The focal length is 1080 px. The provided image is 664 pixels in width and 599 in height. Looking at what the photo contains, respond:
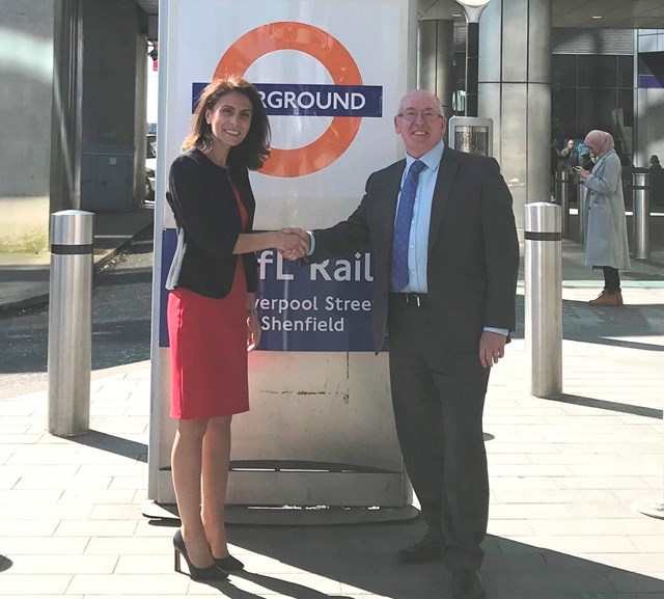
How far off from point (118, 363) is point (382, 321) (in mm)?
5078

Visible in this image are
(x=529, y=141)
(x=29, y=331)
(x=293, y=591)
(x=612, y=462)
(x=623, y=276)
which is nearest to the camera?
(x=293, y=591)

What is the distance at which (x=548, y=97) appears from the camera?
19.3 m

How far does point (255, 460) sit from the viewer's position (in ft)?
15.7

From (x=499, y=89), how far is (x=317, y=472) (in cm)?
1527

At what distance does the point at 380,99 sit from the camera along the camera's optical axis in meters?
4.63

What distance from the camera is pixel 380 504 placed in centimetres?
481

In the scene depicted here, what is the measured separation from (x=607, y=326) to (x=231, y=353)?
7171 millimetres

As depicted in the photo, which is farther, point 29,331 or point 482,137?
point 29,331

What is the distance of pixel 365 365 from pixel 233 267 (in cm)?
100

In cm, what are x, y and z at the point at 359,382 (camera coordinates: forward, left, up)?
(477, -12, -37)

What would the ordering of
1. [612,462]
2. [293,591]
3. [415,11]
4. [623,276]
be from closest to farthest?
[293,591]
[415,11]
[612,462]
[623,276]

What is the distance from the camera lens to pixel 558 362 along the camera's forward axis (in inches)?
292

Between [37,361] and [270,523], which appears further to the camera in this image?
[37,361]

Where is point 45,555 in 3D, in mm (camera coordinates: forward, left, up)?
(4289, 1136, -1014)

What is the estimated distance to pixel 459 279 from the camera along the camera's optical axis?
13.0 ft

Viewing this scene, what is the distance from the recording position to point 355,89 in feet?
15.2

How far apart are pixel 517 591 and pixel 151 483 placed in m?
1.72

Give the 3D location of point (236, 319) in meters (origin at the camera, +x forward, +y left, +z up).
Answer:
(4.05, 0.36, -0.07)

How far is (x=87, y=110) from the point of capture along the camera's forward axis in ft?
91.1

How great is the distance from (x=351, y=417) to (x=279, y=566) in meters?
0.83

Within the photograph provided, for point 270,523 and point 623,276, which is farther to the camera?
point 623,276

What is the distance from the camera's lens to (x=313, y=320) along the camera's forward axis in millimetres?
4719
